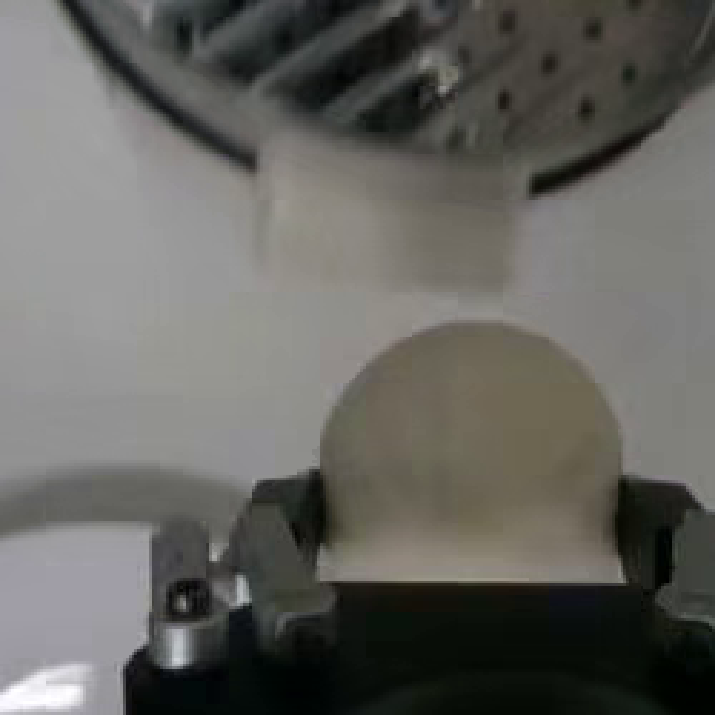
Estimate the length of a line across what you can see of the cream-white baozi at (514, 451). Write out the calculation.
True size: about 7.3 cm
Edge pixels: (321, 451), (622, 451)
Size in pixels = 622 - 321 = 301 px
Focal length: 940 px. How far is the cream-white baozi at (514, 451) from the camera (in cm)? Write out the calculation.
Distance from the camera = focal length * true size / size in pixels = 940 * 7.3 / 301 = 22.8 cm
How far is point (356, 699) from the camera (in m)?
0.136
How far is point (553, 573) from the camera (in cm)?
21.4
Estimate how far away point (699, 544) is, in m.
0.174
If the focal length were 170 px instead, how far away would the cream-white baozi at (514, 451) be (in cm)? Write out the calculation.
Distance from the camera = focal length * true size / size in pixels = 170 * 7.3 / 301 = 4.1 cm
